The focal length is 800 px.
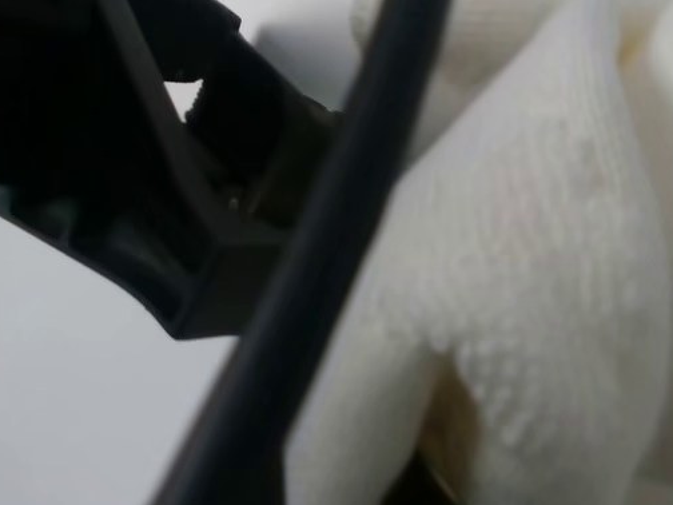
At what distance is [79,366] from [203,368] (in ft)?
0.249

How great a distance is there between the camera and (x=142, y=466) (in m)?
0.287

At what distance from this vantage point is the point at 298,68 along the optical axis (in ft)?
0.751

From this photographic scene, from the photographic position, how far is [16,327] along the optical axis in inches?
13.55

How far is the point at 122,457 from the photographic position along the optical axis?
0.295 m

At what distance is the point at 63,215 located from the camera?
0.513 ft

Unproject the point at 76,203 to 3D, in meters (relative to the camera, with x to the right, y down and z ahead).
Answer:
(-0.051, -0.009, 0.155)

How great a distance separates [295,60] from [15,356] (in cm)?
20.0

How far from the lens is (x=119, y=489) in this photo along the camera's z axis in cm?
29.7

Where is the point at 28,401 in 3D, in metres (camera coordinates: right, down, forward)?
(-0.131, 0.063, 0.339)

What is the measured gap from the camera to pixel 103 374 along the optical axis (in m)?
0.301

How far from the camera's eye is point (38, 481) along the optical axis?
336 mm

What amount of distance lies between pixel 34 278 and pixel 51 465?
7.7 cm

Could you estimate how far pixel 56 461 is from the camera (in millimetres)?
326

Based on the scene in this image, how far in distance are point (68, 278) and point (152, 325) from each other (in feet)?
0.187

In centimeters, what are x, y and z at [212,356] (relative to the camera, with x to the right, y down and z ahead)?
(-4.0, 3.3, 25.9)
